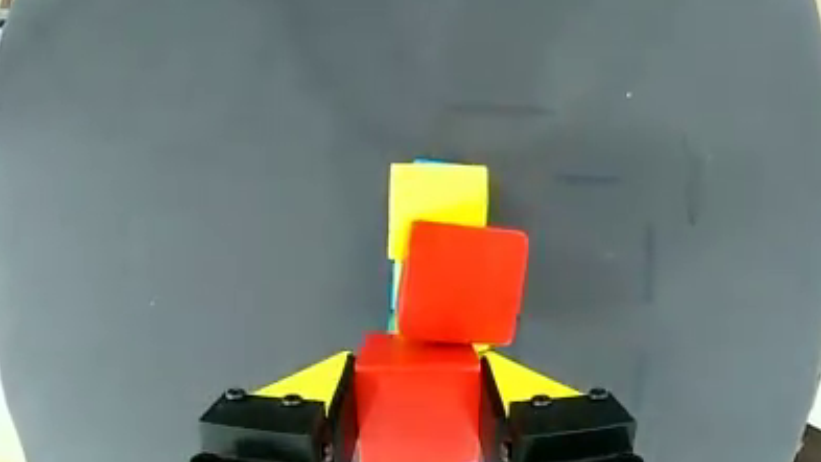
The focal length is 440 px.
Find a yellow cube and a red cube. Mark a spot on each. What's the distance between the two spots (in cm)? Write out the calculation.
Yellow cube: at (427, 191), depth ≈ 13.5 cm
Red cube: at (464, 274), depth ≈ 10.6 cm
Offset in the image plane ≈ 2.3 cm
Depth offset = 13.5 − 10.6 = 2.9 cm
Distance = √(offset in the image plane² + depth offset²) = √(2.3² + 2.9²) = 3.7 cm
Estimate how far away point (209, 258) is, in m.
0.214
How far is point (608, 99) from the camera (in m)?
0.230
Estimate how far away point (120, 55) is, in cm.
21.0
